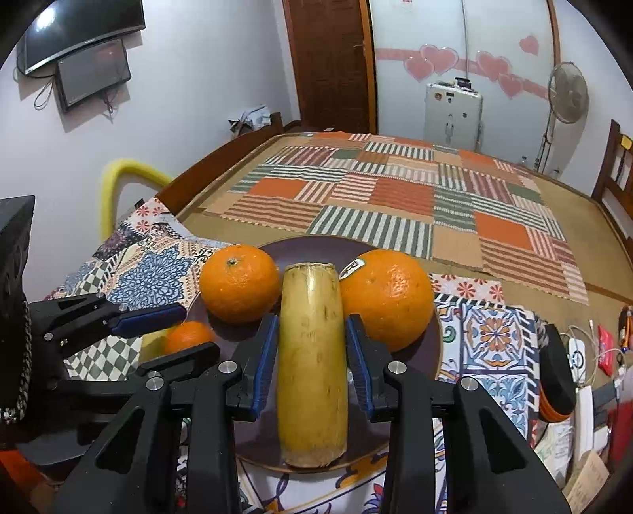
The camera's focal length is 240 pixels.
How far are the small orange at 188,336 and the dark purple plate at 312,248 from each other?
132 millimetres
how far away is the small orange at 188,336 from the camera in this shot
136 millimetres
How far away does the spot at pixel 429,76 sit from the point where this was shot?
1222 millimetres
Which has the lower depth value, the spot at pixel 184,363 or the dark purple plate at 312,248?
the spot at pixel 184,363
At what distance from the camera does the striped patchwork mat at 395,189 appear?
669 millimetres
